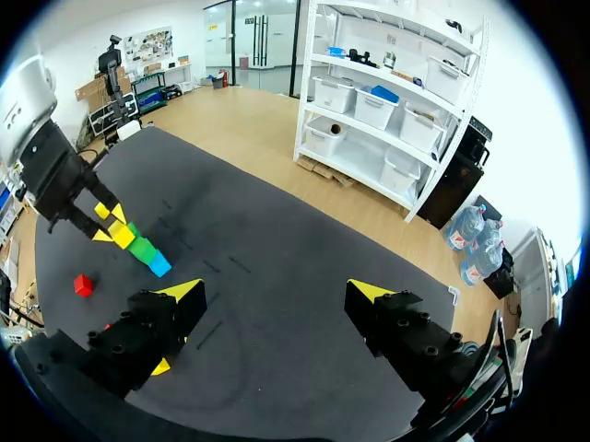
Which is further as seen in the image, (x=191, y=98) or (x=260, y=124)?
(x=191, y=98)

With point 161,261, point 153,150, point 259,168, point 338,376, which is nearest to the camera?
point 338,376

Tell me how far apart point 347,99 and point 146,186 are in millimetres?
1259

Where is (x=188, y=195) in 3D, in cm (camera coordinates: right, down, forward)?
(-20.7, -4.2, 39.0)

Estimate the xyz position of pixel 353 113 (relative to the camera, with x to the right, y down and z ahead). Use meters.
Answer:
(0.496, -0.715, 1.179)

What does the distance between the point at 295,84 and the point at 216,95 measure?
1.404 meters

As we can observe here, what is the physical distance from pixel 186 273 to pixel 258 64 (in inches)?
148.54

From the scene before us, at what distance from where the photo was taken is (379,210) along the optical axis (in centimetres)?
134.9

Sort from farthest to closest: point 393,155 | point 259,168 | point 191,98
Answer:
1. point 191,98
2. point 259,168
3. point 393,155

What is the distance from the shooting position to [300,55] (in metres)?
2.345

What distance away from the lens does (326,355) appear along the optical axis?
212mm

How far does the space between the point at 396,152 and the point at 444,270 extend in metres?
0.966

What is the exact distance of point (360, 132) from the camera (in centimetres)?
153.1

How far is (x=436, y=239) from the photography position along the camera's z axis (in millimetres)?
1180

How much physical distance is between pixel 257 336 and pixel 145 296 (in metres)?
0.212

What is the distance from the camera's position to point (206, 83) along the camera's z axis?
10.410 feet

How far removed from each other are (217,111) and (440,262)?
9.903 feet

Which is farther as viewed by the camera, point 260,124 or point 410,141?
point 260,124

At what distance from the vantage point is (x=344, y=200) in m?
1.400

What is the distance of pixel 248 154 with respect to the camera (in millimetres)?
1710

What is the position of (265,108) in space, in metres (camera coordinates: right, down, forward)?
(-0.257, -1.520, 2.471)

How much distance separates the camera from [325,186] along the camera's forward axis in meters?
1.490

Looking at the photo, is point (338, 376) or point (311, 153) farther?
point (311, 153)
